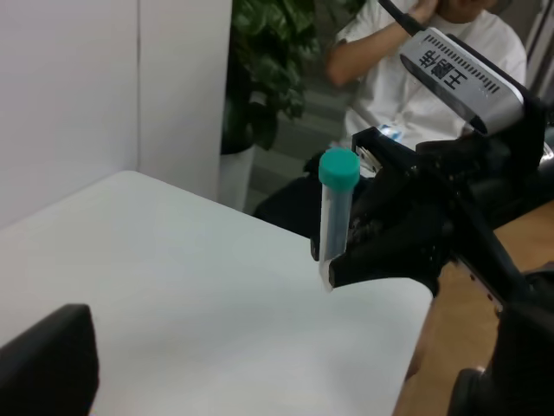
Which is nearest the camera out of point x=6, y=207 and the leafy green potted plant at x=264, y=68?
Comparing how far point x=6, y=207 and the leafy green potted plant at x=264, y=68 are from the camera, the nearer is point x=6, y=207.

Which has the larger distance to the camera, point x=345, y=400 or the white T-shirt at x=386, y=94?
Of the pair point x=345, y=400 and the white T-shirt at x=386, y=94, the one farther out is the white T-shirt at x=386, y=94.

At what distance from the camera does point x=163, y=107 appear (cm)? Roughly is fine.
Seen from the camera, point x=163, y=107 lies at a depth of 92 centimeters.

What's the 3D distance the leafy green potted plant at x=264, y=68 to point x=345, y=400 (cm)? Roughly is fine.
As the crow flies, the leafy green potted plant at x=264, y=68 to point x=345, y=400 is 85 centimeters.

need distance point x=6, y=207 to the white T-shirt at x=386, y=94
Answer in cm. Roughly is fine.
Point x=6, y=207 and the white T-shirt at x=386, y=94 are 80 centimeters apart.

